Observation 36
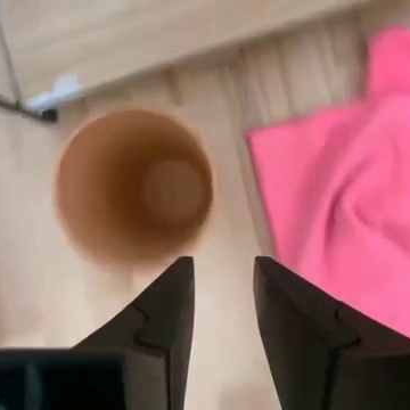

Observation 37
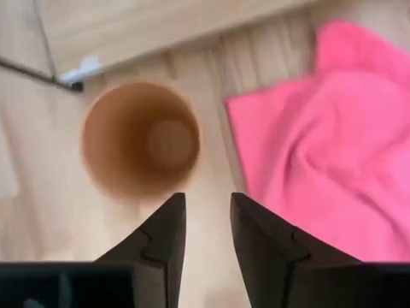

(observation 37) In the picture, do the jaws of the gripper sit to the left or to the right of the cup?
right
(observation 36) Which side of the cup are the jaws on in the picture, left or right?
right
